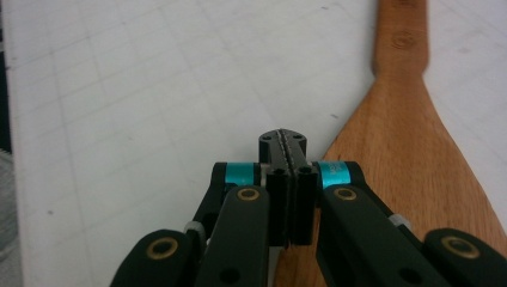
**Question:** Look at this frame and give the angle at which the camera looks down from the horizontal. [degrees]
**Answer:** 63 degrees.

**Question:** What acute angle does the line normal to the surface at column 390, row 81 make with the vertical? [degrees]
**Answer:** 2 degrees.

